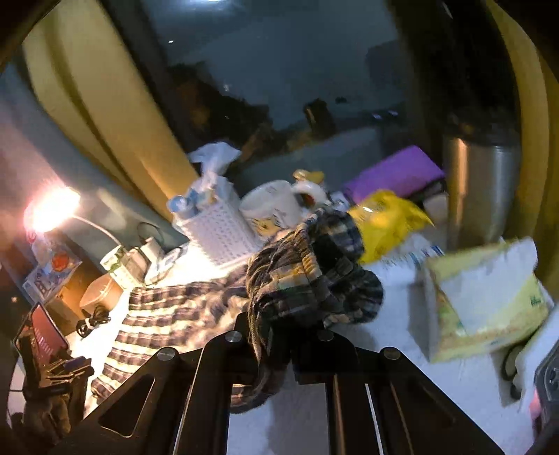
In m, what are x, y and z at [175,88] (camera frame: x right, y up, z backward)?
(-0.218, 0.321, -0.333)

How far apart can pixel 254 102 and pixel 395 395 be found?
493 millimetres

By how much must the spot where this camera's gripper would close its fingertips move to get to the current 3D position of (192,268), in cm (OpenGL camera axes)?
(-18.3, -2.4, -29.8)

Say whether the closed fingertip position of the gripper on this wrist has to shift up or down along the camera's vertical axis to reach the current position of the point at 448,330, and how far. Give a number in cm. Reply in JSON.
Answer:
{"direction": "down", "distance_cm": 2.7}

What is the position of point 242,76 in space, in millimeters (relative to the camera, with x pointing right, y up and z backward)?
(-74, 341, -352)

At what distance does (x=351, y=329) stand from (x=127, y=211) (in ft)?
1.503

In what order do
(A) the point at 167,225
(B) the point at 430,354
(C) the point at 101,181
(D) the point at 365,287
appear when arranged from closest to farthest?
(D) the point at 365,287
(B) the point at 430,354
(C) the point at 101,181
(A) the point at 167,225

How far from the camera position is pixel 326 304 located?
0.082 m

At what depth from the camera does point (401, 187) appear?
1.028ft

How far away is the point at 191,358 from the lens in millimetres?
69

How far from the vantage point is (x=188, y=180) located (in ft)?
1.252

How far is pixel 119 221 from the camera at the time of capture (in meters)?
0.391

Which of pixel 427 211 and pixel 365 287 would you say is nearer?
pixel 365 287

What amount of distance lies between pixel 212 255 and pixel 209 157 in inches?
7.50

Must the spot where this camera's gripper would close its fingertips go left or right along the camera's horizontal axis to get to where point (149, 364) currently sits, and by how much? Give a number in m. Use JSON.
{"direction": "left", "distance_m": 0.046}

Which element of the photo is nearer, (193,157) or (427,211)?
(427,211)

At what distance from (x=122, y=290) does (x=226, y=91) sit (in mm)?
576

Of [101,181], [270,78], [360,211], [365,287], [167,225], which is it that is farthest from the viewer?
[167,225]

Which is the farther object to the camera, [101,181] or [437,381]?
[101,181]

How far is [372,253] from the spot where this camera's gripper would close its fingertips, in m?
0.141

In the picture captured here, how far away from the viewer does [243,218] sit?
35.7 centimetres

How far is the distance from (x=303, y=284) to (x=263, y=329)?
2.5cm

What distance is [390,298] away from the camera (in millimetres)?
201

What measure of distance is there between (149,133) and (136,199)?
14.7 centimetres

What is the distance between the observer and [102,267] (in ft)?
1.638

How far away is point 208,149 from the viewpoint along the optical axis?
38.7 cm

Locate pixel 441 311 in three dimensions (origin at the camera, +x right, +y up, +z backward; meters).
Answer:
(0.119, -0.052, -0.118)
